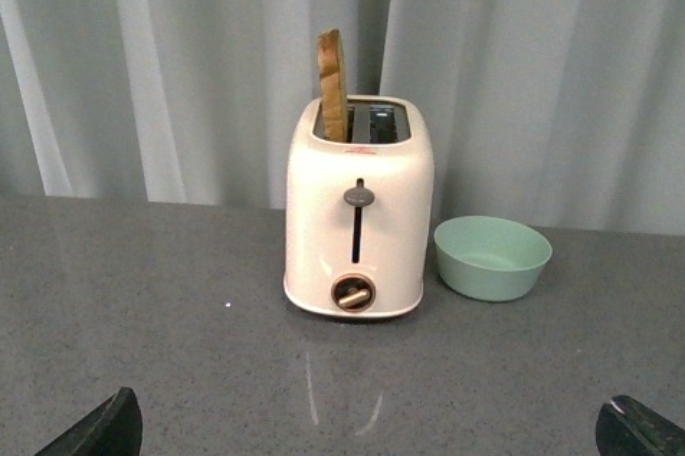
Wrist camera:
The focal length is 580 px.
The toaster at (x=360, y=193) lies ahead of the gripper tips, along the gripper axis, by 0.351 metres.
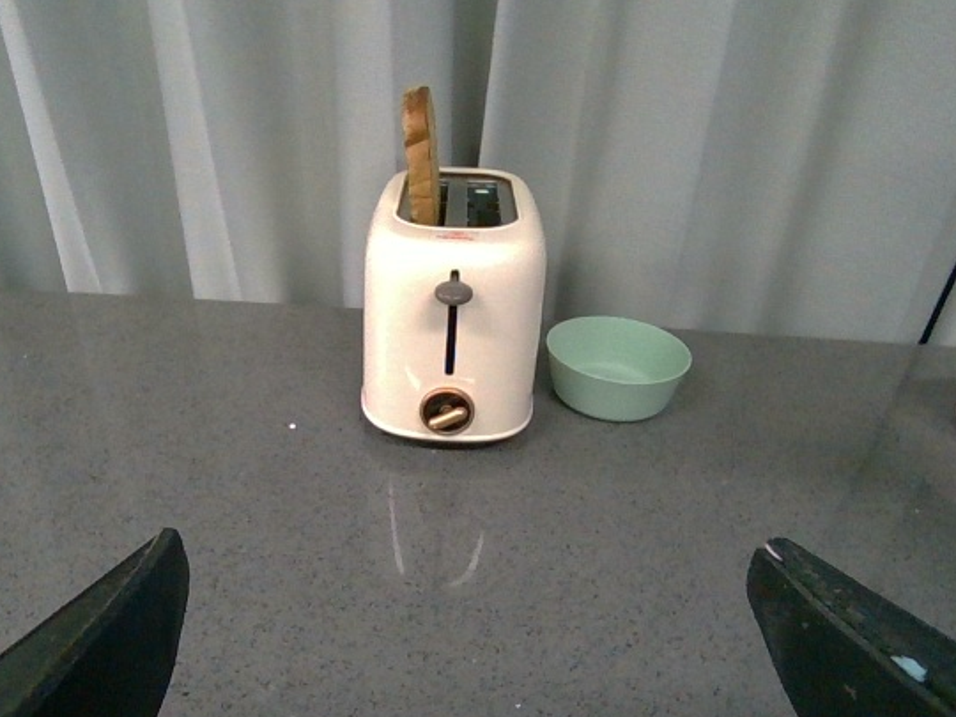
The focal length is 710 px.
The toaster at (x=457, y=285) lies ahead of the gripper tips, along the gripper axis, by 0.348 metres.
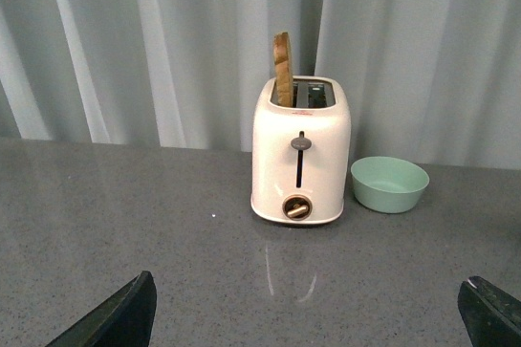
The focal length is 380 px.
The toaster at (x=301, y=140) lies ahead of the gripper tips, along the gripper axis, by 0.352 metres.
